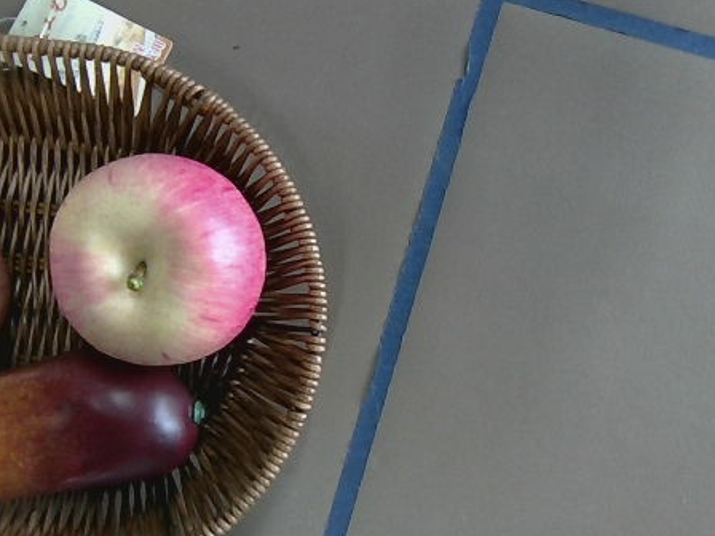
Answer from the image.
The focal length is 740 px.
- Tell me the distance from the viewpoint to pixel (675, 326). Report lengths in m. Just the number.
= 0.345
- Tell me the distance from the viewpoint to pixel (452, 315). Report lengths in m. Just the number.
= 0.346
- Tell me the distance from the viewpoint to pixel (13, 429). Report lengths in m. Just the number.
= 0.284
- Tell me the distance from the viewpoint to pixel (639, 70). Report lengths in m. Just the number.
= 0.349
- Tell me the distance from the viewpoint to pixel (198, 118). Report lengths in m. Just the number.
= 0.317
